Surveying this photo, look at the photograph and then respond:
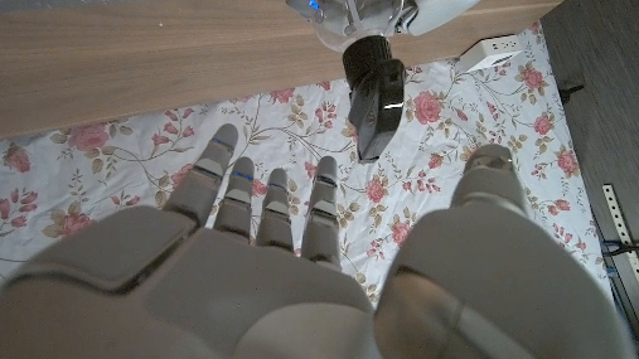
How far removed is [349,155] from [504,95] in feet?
1.754

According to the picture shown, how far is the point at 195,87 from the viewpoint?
1.608 feet

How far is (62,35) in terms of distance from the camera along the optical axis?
1.006 feet

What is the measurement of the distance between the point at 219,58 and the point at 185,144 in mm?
184

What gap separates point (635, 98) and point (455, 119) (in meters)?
1.503

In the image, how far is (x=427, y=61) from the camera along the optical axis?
0.755 meters

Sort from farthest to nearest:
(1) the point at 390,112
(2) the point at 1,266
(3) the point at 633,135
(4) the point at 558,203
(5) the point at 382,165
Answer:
(3) the point at 633,135
(4) the point at 558,203
(5) the point at 382,165
(2) the point at 1,266
(1) the point at 390,112

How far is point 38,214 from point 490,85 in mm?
1086

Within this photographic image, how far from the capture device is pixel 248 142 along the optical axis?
584mm

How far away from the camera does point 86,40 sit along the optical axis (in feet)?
1.063

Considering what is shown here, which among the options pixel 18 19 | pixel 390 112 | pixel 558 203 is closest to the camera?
pixel 390 112

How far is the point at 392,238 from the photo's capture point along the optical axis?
25.70 inches

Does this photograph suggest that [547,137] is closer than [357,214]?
No

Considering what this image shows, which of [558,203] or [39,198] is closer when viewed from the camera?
[39,198]

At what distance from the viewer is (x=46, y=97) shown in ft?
1.255

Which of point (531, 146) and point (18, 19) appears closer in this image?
point (18, 19)

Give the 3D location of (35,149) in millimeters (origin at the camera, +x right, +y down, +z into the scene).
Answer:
(-491, -48, 460)

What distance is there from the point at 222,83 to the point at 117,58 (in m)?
0.170

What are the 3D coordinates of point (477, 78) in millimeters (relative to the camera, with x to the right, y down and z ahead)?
(445, -264, 824)

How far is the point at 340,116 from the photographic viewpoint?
0.663 meters

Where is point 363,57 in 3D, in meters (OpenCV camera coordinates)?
(0.026, -0.069, 0.174)

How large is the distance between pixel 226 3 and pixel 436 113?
0.583m

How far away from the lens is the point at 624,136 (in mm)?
1583
